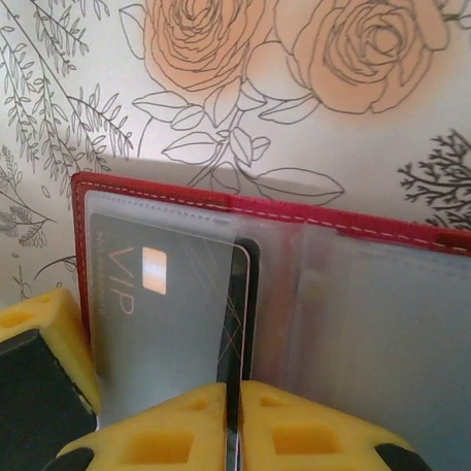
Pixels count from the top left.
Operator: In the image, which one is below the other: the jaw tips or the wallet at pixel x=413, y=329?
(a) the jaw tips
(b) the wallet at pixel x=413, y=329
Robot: (a)
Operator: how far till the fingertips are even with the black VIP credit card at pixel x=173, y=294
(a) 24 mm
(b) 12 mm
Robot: (a)
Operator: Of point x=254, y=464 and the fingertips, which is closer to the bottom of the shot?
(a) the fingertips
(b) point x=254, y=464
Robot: (b)
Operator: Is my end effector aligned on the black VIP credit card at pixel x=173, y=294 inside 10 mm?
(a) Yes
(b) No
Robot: (b)
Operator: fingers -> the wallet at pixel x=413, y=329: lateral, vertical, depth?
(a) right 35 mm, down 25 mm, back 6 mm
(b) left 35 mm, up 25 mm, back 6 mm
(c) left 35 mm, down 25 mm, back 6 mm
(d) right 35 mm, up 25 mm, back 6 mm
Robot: (d)
